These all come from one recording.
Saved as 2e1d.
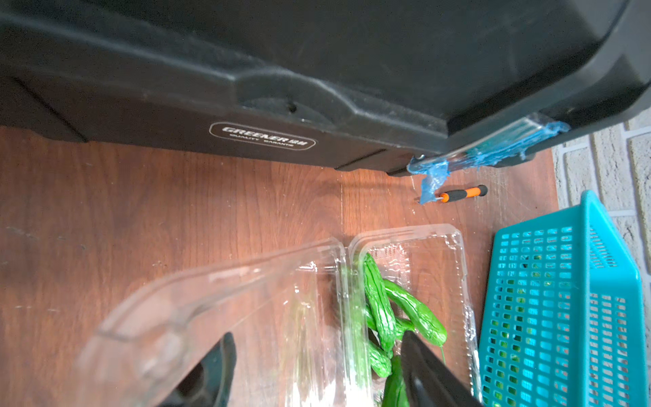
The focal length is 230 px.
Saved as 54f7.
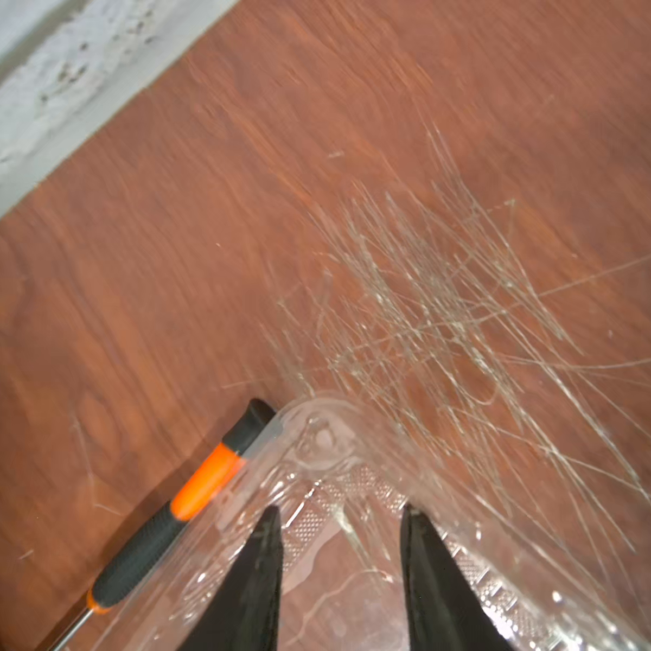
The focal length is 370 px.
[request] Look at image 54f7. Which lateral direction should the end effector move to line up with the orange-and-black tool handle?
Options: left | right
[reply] left
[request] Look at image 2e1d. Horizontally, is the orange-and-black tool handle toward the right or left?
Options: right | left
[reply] right
